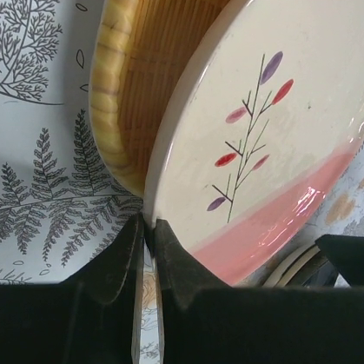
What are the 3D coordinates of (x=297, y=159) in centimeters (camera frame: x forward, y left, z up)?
(21.7, -7.1, 1.4)

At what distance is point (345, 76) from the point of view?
207 mm

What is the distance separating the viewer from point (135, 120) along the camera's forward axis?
136 millimetres

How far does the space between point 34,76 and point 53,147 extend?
0.031 meters

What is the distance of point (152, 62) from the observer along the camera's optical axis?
0.130m

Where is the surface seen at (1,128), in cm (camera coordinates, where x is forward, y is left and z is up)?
(12.3, 6.8, 2.0)

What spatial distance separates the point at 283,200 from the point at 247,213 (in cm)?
4.2

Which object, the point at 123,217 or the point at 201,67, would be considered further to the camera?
the point at 123,217

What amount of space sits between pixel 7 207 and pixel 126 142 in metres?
0.059

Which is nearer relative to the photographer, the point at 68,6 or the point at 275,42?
the point at 68,6

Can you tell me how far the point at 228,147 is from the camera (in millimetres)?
155

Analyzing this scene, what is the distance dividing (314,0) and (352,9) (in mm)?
40

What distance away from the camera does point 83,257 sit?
0.181 meters

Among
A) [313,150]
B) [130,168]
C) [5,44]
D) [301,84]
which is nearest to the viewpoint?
[5,44]

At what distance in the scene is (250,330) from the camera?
32 millimetres

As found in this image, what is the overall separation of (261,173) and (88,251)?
0.104m

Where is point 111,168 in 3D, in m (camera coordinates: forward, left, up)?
(0.135, 0.028, 0.006)

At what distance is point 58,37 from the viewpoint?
0.122m

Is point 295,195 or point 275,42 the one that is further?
point 295,195

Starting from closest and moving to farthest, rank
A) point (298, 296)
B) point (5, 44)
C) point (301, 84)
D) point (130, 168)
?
point (298, 296) < point (5, 44) < point (130, 168) < point (301, 84)

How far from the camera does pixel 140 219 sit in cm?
14.0

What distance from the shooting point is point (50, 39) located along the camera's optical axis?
0.396 feet

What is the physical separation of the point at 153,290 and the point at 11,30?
0.187 meters
